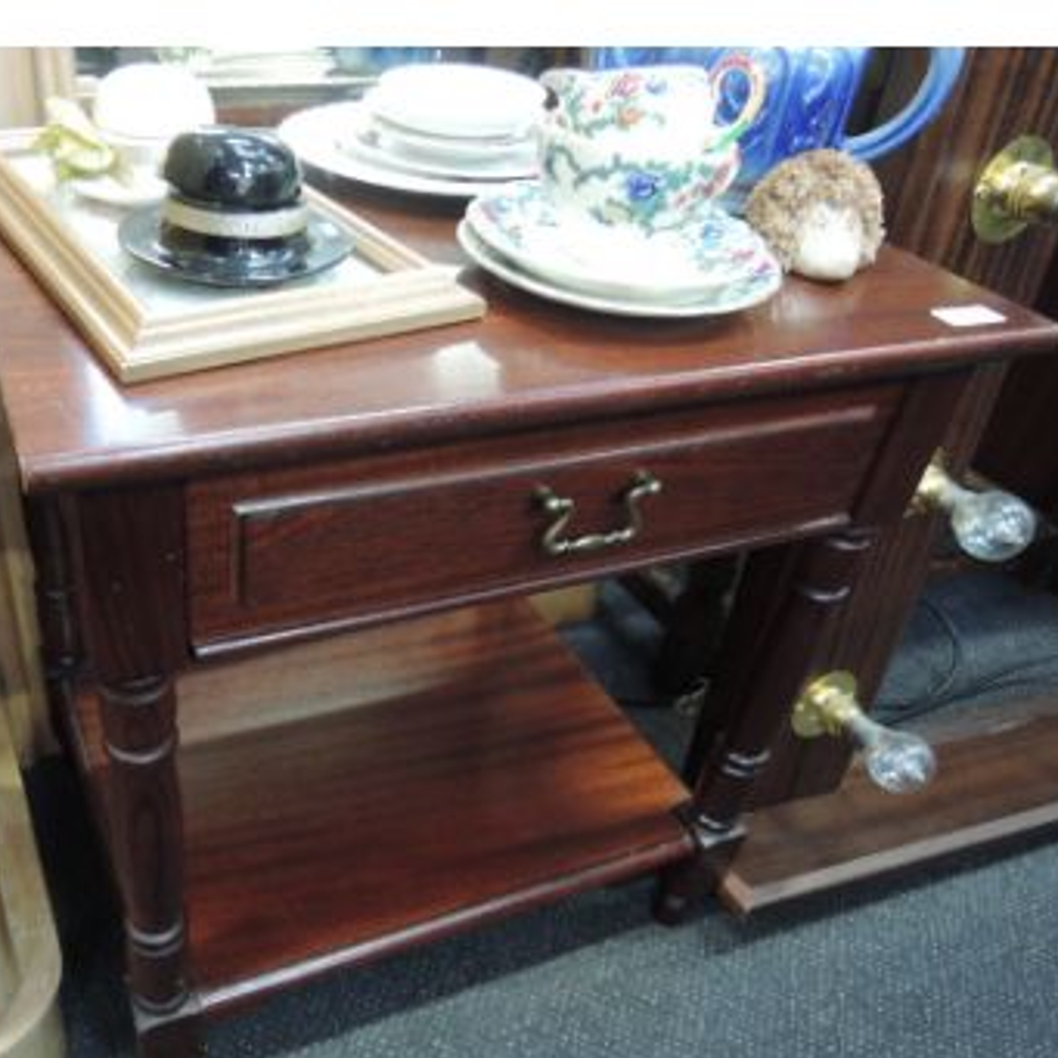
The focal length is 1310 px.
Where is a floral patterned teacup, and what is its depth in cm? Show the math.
Location: (640, 144)
Opposite edges: (544, 169), (758, 107)
Span in the image = sqrt((758 - 544)**2 + (169 - 107)**2) = 223 px
True span ~ 11.9 cm
Depth = focal length * true span / span in the image = 1310 * 11.9 / 223 = 69.9 cm
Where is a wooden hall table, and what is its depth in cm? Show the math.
Location: (435, 600)
Opposite edges: (72, 749), (1050, 330)
Span in the image = sqrt((1050 - 72)**2 + (749 - 330)**2) = 1064 px
True span ~ 60.1 cm
Depth = focal length * true span / span in the image = 1310 * 60.1 / 1064 = 74.0 cm
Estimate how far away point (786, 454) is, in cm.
74.3
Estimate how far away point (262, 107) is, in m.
0.998
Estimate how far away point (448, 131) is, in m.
0.839
